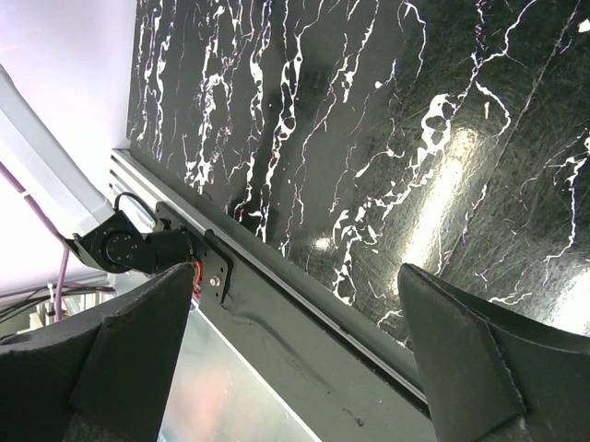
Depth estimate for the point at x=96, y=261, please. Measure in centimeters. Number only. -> 41.3
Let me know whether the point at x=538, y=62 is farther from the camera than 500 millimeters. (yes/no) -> No
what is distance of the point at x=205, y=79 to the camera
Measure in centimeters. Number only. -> 46.3
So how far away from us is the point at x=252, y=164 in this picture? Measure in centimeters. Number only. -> 42.0
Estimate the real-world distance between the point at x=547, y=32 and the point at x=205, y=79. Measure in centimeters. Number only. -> 37.3
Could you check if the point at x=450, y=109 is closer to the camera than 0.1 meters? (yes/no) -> No
